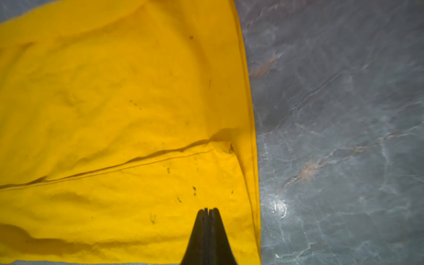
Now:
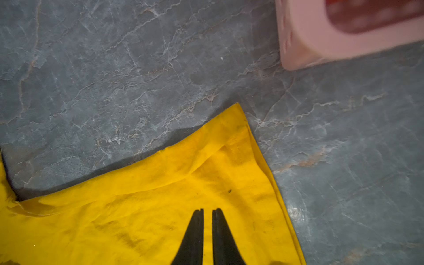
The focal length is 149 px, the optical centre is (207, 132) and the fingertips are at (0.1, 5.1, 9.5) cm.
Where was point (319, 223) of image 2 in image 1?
[275, 138]
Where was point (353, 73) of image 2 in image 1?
out of view
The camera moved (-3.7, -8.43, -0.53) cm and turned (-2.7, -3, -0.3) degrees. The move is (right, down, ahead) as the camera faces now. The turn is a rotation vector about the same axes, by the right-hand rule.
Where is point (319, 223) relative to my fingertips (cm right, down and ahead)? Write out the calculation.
In image 1: (275, 138)
Lens distortion: small
With the camera's turn undone = (275, 138) rotated by (2.7, 3, 0.3) degrees = (285, 131)
Parallax in y = 131 - 223 = -92 px
Pixels from centre = 131 - 132 = -1 px
Depth = (focal length * move down - pixels from centre * move ahead) / parallax = (149 * (-8.43) - (-1) * (-0.53)) / (-92) = (-1256.07 - 0.53) / (-92) = -1256.6 / (-92) = 13.7 cm
Right of the camera ≈ 10.3 cm
Down from the camera ≈ 7.9 cm
From the fingertips = (right, down, depth) - fingertips = (10.3, 7.9, 13.7) - (0.1, 5.1, 9.5) = (10.2, 2.8, 4.2) cm
Is that point where the fingertips would close? no
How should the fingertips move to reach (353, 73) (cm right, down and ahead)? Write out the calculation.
In image 1: out of view, so can't triangulate
Depth by eye ≈ 11.8 cm
Right of the camera ≈ 11.6 cm
Down from the camera ≈ -4.3 cm
From the fingertips = (right, down, depth) - fingertips = (11.6, -4.3, 11.8) - (0.1, 5.1, 9.5) = (11.5, -9.4, 2.3) cm
Is that point where the fingertips would close? no
